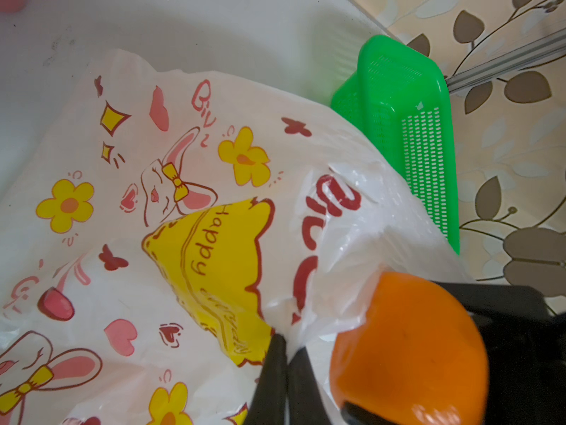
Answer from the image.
Prompt: Camera-to-point (454, 59) range? Round it.
Response: 24 inches

Prompt: What distance separates point (524, 113) from the camera? Round it.
Response: 23 inches

Prompt: From where this photo was taken, how far away is point (472, 56)? Round it.
Response: 24 inches

Prompt: What is the true 3D distance from point (454, 59) to point (525, 61)? Round it.
Response: 6 inches

Prompt: From where this photo was taken, how far away is point (444, 136)? Round it.
Response: 18 inches

Prompt: I'd like the distance from the camera to point (400, 123). Round it.
Response: 20 inches

